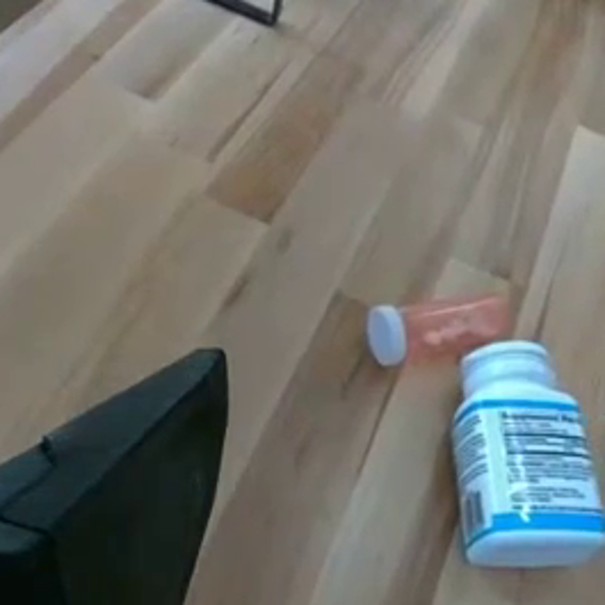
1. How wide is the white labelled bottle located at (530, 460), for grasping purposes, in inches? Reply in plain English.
Side to side, the width of the white labelled bottle located at (530, 460) is about 2.1 in.
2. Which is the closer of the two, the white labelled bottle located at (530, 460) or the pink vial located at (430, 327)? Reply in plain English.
Checking the white labelled bottle located at (530, 460) against the pink vial located at (430, 327), the one with less depth is the white labelled bottle.
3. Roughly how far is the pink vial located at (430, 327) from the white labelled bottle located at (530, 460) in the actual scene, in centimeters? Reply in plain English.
The white labelled bottle located at (530, 460) lies at a distance from the pink vial located at (430, 327) of about 8.1 cm.
